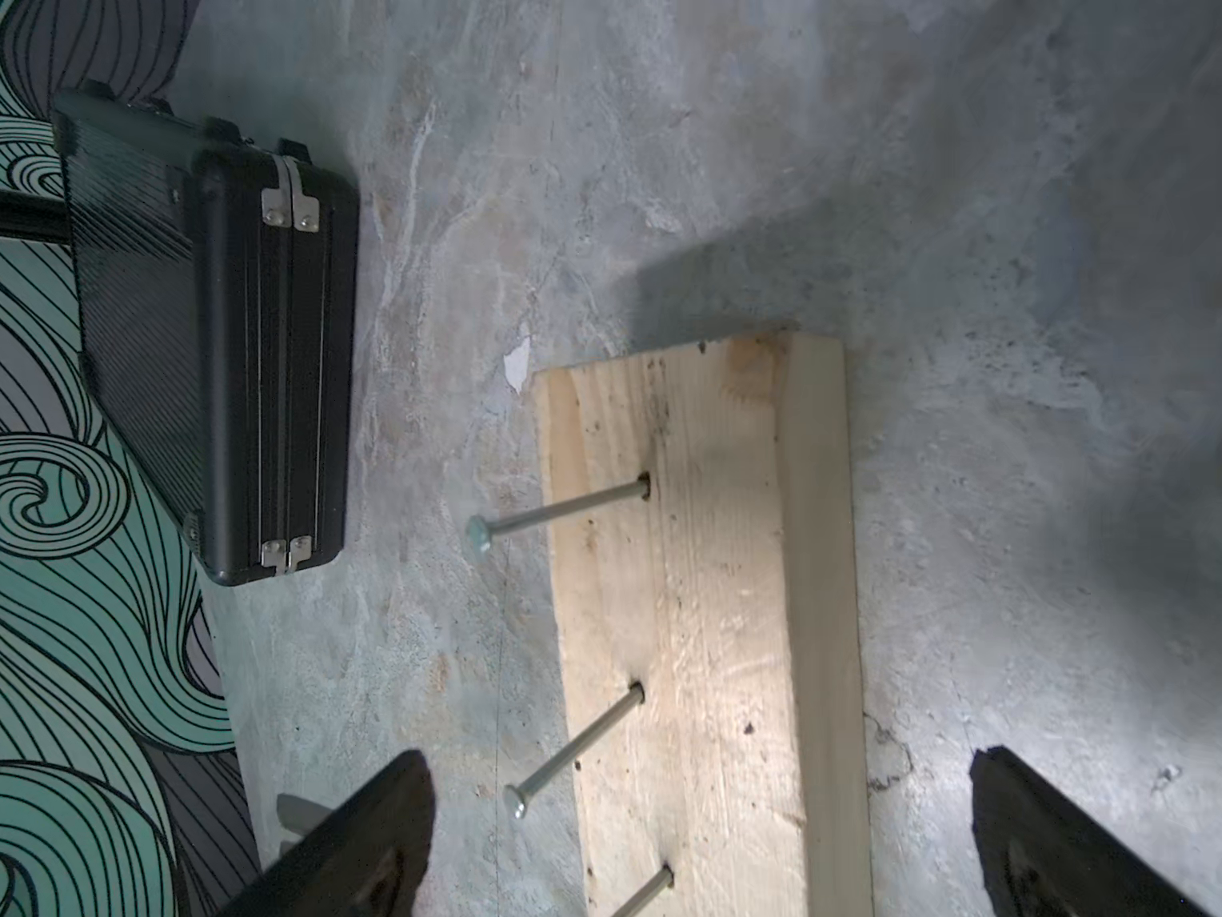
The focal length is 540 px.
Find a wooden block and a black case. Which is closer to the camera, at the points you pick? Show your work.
Wooden block: at (702, 582), depth ≈ 12.8 cm
Black case: at (211, 228), depth ≈ 23.7 cm
Depths: 12.8 < 23.7
Closer: wooden block
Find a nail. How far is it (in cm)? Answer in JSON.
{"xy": [585, 742], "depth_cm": 14.7}
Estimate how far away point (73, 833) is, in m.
0.49
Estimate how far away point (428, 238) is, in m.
0.24
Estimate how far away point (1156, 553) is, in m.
0.11
